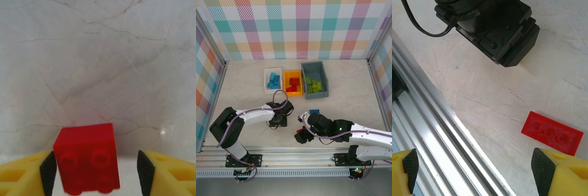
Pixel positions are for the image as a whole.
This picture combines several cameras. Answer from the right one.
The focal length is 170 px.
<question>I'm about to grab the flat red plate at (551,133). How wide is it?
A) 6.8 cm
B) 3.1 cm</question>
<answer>B</answer>
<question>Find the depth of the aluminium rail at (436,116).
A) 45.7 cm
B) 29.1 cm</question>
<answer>B</answer>
